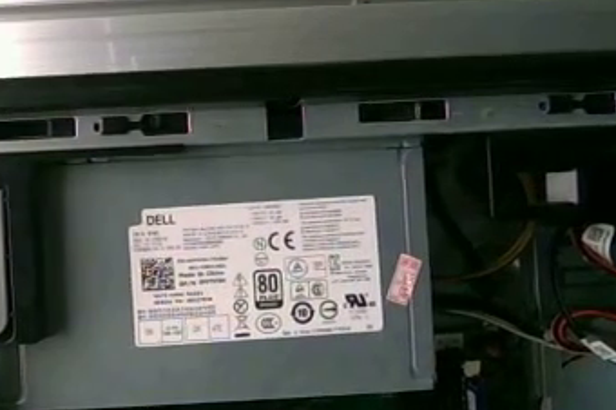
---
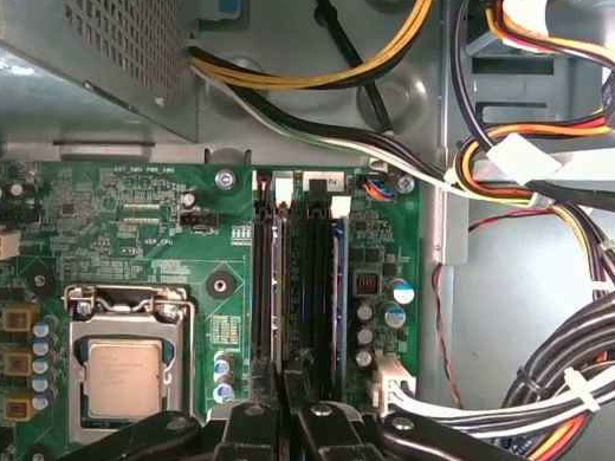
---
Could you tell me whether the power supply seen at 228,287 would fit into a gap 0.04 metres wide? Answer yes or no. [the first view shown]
no
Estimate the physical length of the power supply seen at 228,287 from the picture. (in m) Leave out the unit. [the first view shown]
0.117
